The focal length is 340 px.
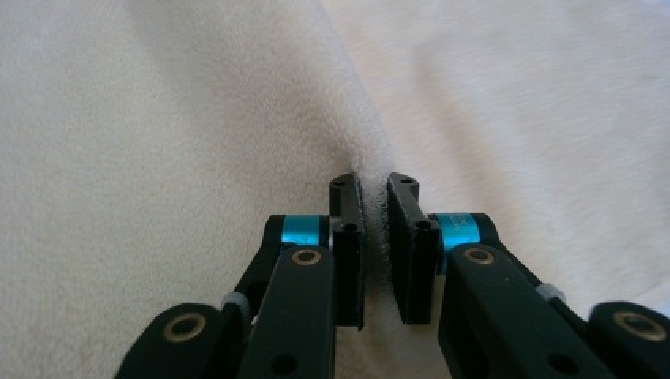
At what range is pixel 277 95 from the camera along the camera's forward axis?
0.141 metres

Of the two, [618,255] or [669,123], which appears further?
[669,123]

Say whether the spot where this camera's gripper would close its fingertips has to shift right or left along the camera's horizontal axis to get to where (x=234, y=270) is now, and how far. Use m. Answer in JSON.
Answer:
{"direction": "left", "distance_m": 0.041}

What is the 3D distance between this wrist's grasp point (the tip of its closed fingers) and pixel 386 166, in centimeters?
1.9

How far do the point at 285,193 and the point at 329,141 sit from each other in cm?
2.5

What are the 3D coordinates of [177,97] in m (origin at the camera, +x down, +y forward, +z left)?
(-0.042, 0.155, 0.071)

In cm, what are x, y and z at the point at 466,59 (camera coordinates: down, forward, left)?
(-6.6, 17.4, -6.7)

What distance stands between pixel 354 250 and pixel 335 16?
15.0cm

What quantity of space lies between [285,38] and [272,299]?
0.403 feet

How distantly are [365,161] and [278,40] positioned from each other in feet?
0.237

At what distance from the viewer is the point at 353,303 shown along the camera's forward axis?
3.16 inches

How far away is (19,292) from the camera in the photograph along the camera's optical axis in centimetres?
10.7

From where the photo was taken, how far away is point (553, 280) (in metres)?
0.125

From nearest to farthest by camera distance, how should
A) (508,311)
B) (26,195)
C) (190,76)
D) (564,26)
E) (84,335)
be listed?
(508,311)
(84,335)
(26,195)
(190,76)
(564,26)

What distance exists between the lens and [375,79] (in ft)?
0.540

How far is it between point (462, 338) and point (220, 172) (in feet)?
0.333

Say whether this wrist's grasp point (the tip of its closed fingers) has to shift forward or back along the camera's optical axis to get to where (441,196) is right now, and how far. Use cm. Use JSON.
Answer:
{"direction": "forward", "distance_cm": 2.5}

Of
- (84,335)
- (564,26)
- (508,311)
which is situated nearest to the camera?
(508,311)

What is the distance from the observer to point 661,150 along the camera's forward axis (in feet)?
0.507

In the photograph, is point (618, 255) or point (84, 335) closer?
point (84, 335)

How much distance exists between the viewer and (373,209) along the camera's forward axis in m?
0.110

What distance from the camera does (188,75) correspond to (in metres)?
0.161

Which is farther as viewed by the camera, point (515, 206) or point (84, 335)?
point (515, 206)

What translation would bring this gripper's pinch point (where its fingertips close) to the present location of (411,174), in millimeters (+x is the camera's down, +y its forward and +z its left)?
(-13, 29, -23)

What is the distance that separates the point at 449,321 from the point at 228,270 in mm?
72

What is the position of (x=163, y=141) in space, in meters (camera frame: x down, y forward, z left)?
(-0.020, 0.141, 0.070)

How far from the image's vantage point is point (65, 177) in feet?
0.420
